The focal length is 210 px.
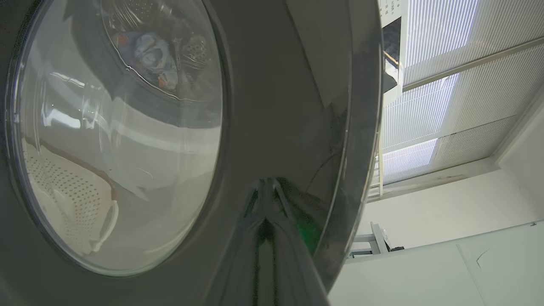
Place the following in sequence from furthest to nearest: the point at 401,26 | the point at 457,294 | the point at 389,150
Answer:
the point at 389,150 > the point at 457,294 > the point at 401,26

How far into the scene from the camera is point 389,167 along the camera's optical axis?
1.90 m

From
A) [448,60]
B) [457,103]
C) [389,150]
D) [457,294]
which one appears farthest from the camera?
[389,150]

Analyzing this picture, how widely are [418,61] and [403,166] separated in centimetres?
110.4

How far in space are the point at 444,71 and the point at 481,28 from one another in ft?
0.83

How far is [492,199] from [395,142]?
40.46 inches

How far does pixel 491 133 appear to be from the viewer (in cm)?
163.7

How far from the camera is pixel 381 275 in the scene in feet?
3.62

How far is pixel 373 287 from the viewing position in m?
1.09

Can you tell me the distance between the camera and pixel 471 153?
1832 mm

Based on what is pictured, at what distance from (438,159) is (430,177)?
23.1cm

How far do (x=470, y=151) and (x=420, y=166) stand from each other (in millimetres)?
435

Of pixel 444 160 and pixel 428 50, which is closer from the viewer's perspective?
pixel 428 50

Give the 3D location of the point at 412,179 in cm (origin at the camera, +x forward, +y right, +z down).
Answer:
(205.2, 141.9, 31.8)

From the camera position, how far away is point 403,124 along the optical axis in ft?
4.91

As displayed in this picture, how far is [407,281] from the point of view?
1.04m

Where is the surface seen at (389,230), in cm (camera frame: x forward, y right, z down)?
(185.1, 107.1, 75.2)

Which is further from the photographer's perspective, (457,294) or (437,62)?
(437,62)

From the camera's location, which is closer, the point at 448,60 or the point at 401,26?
the point at 401,26

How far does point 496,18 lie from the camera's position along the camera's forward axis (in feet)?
3.13

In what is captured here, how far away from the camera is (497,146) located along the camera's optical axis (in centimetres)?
177.7

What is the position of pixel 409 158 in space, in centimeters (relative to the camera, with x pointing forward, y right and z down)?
(182.6, 122.6, 9.3)

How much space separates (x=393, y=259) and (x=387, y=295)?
7.33 inches
